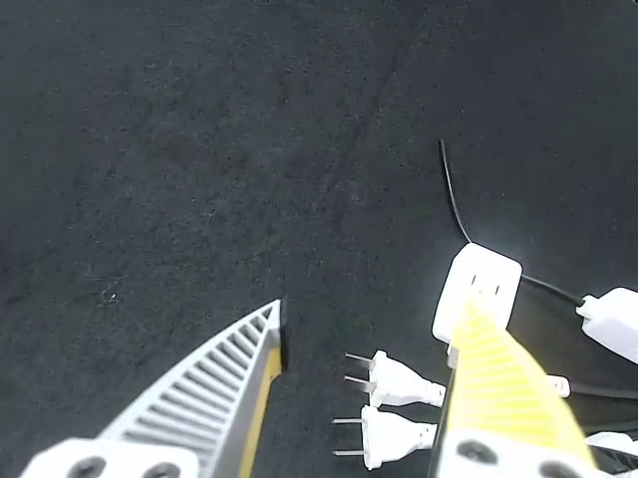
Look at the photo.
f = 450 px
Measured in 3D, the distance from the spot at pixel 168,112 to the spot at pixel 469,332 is 22 centimeters.
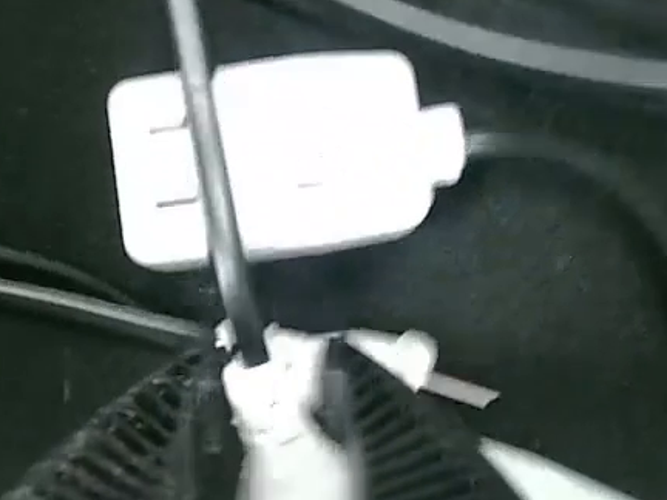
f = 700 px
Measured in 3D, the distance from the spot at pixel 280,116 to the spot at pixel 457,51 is 4 centimeters.
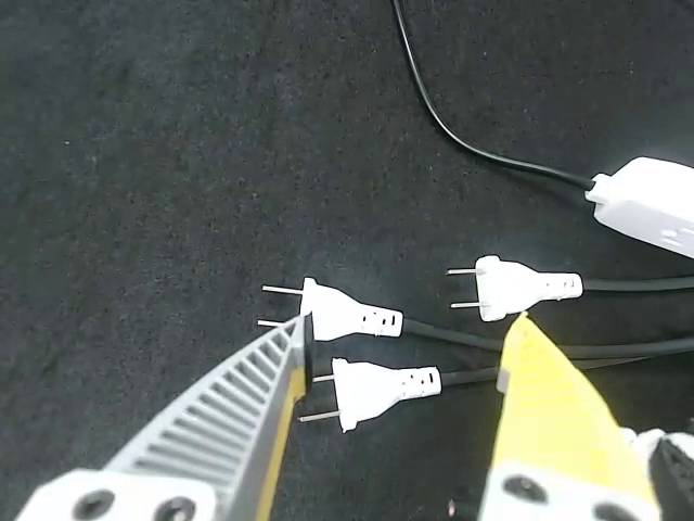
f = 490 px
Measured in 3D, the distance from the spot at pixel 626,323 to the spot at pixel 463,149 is 9 centimeters.
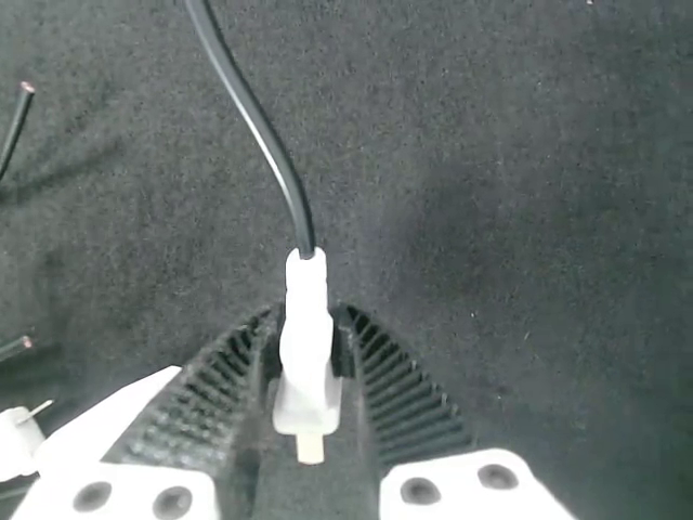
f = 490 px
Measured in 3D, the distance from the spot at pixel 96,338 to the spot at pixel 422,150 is 14 centimeters.
